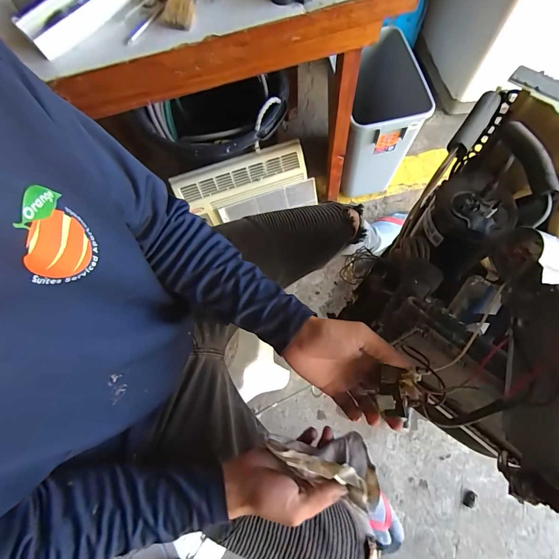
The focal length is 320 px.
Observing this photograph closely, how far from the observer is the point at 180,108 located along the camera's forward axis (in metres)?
1.109

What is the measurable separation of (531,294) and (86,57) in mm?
643

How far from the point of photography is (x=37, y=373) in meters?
0.278

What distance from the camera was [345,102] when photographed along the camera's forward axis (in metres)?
0.729

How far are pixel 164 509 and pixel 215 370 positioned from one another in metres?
0.196

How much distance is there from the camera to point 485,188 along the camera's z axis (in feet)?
1.285

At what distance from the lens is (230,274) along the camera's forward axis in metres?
0.408

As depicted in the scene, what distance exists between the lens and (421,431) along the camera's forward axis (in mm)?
962

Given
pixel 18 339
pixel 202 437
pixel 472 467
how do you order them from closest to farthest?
1. pixel 18 339
2. pixel 202 437
3. pixel 472 467

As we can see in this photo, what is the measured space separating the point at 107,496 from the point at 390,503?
81.9 centimetres

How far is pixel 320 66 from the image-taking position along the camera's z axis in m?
1.348

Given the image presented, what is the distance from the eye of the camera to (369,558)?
17.72 inches

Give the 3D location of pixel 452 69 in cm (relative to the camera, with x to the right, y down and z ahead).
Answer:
(67.9, -82.3, 120.5)

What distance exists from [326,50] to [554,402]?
610mm

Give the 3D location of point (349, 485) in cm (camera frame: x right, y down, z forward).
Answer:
(8.6, 24.8, 39.4)

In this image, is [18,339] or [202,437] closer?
[18,339]

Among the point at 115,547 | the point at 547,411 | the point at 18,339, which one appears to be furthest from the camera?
the point at 115,547

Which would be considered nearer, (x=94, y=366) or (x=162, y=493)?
(x=94, y=366)

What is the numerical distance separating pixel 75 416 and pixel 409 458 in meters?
0.937

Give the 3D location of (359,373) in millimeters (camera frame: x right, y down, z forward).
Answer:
(102, 116, 404)

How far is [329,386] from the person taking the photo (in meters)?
0.405

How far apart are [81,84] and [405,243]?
0.533 metres
